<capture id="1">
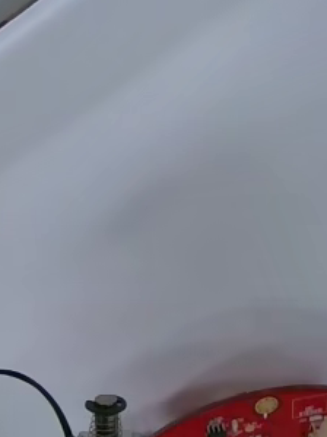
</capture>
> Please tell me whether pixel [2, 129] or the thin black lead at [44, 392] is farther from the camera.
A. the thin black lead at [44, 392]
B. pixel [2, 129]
A.
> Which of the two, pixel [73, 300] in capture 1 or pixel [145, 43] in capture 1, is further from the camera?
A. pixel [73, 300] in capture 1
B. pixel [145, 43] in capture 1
A.
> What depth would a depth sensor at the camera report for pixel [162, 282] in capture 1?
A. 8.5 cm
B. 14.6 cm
B.
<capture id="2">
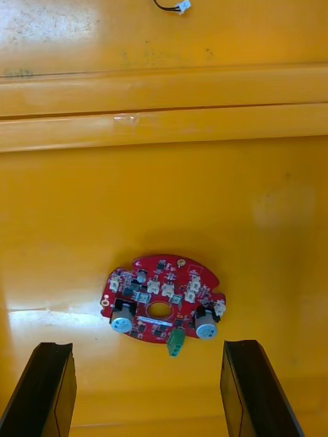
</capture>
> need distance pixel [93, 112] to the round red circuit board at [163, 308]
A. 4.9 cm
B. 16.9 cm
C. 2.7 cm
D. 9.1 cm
B.
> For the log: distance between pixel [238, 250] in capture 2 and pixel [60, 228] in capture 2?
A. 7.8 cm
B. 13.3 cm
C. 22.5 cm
B.
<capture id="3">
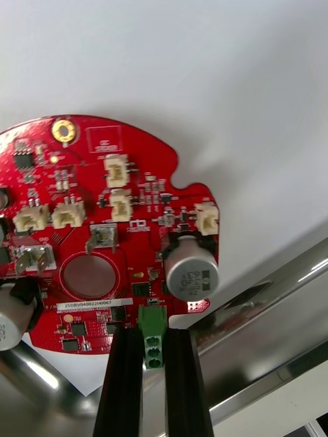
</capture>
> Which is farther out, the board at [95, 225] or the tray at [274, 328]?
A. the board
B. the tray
B.
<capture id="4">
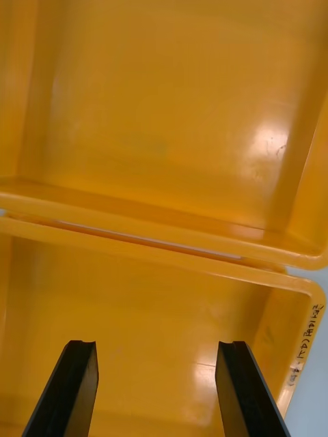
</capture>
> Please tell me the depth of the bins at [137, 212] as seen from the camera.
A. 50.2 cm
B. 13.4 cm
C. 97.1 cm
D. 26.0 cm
D.
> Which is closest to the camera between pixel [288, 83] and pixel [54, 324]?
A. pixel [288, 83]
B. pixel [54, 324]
A.
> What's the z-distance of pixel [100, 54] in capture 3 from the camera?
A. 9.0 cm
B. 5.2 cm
A.
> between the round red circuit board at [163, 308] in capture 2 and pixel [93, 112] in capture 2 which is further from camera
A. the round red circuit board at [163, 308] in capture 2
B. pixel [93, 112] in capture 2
A.
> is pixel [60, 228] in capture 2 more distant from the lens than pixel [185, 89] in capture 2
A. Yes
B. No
A.
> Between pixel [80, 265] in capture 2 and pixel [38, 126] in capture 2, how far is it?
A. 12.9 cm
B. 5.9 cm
A.
